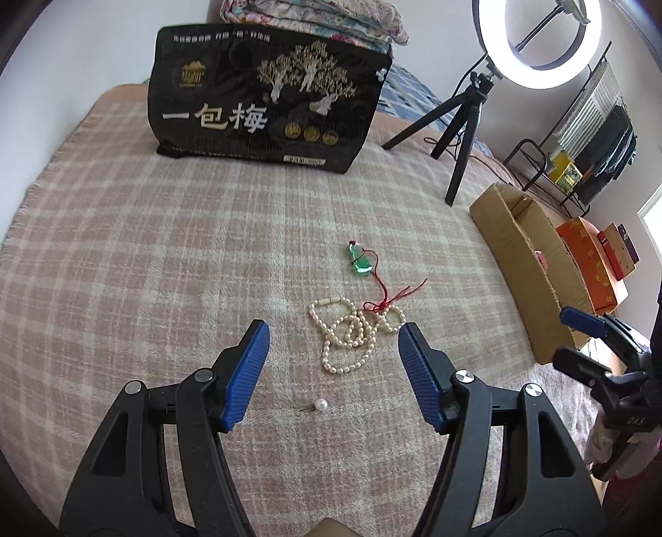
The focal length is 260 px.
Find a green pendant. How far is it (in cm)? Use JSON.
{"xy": [362, 263], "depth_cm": 22.2}
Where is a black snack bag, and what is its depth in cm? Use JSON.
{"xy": [253, 92], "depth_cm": 20.0}
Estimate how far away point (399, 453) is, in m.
0.142
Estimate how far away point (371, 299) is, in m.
0.208
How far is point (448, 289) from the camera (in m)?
0.241
